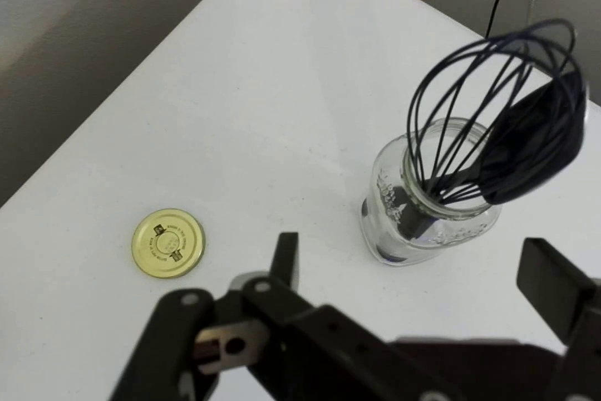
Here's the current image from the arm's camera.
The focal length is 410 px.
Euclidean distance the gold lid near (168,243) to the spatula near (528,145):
31 centimetres
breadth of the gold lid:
7 centimetres
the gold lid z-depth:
38 centimetres
